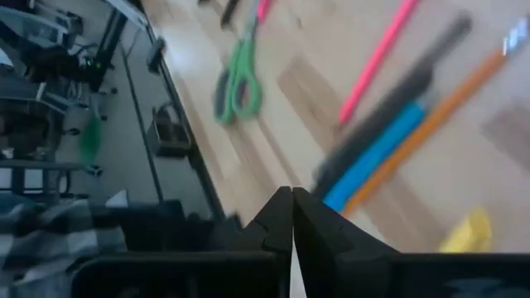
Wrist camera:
- How far does the orange pencil sit from the gripper fingertips?
A) 0.334 metres
B) 0.070 metres
C) 0.153 metres
- C
- Left or right: which way must the jaws travel to line up with the blue pen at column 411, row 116?
A) left
B) right
- B
- Compute the distance along the gripper's forward axis from the finger tips to the blue pen.
A) 0.082 metres
B) 0.169 metres
- A
- Figure out if the end effector must move up or down in its own image frame to point at the blue pen.
A) up
B) down
- A
